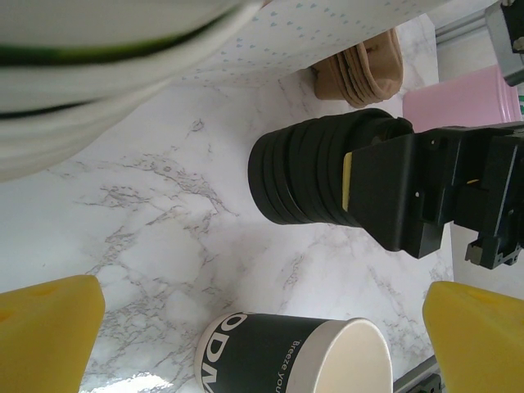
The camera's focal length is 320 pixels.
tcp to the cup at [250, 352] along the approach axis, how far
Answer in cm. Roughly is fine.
Depth-wise, along the approach, the cup at [250, 352] lies in front of the fingers by 5 centimetres.
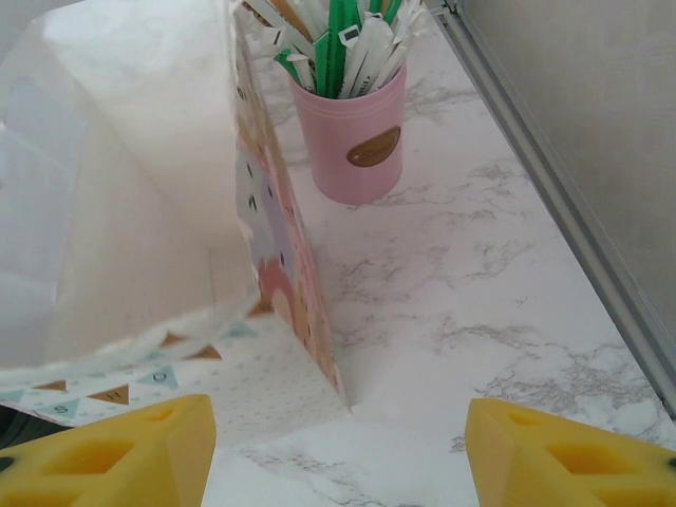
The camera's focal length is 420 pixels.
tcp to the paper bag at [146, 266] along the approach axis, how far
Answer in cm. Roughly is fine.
Depth-wise, along the approach, the paper bag lies in front of the fingers by 18 centimetres.
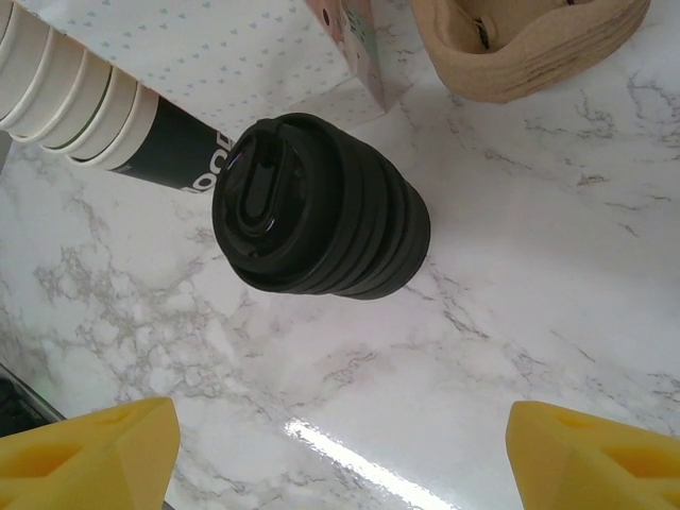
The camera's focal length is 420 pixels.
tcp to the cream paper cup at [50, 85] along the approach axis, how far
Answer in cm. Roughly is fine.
Depth-wise, along the approach, the cream paper cup at [50, 85] lies in front of the fingers by 18 centimetres.
